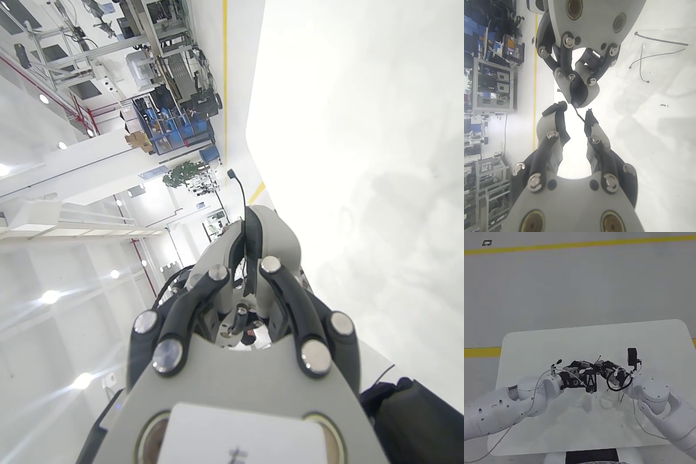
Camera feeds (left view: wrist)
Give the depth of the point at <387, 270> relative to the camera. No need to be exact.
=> ~24 centimetres
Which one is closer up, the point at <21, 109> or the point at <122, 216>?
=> the point at <21, 109>
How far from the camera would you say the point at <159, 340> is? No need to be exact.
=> ~7 centimetres
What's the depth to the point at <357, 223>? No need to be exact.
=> ~26 centimetres
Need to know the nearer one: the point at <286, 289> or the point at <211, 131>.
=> the point at <286, 289>
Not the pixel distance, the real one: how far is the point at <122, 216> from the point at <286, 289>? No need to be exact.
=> ~730 centimetres
